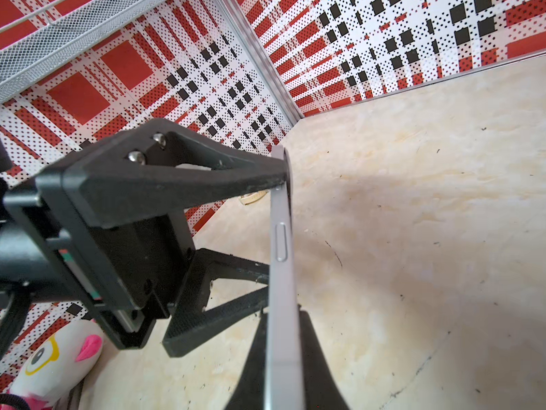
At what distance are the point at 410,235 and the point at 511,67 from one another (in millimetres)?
273

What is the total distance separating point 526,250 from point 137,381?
44.6cm

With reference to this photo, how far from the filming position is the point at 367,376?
0.539ft

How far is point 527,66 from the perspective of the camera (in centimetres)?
26.3

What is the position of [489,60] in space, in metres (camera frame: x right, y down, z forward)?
(0.349, -0.218, 0.345)

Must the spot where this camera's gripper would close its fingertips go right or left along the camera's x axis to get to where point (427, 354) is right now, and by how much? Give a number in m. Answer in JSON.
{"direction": "right", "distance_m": 0.100}

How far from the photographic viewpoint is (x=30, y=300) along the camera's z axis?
118mm

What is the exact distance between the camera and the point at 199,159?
126mm

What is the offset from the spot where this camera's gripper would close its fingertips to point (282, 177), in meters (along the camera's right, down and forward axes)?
(0.001, -0.061, 0.013)

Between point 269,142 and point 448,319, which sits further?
point 269,142

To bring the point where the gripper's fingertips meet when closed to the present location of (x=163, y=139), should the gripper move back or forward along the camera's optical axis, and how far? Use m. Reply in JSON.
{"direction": "forward", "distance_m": 0.020}

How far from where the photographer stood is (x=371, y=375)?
0.16m

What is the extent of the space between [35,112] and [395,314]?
2.132 feet

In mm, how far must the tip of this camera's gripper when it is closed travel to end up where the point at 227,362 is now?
199

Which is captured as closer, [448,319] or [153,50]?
[448,319]

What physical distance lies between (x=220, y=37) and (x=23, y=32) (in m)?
0.37

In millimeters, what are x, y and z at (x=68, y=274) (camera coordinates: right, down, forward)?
(-87, 27, 103)

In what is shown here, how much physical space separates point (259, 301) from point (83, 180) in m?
0.10

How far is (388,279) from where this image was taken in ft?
0.65

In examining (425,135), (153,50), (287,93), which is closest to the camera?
(425,135)

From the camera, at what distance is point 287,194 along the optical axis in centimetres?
10.6

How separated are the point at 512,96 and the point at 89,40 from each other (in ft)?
2.20

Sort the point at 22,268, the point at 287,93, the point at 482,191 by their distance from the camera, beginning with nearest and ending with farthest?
the point at 22,268, the point at 482,191, the point at 287,93

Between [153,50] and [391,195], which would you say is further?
[153,50]

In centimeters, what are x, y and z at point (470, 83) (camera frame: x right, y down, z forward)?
(28.2, -16.3, 30.8)

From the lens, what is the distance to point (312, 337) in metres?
0.08

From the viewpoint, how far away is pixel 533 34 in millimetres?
298
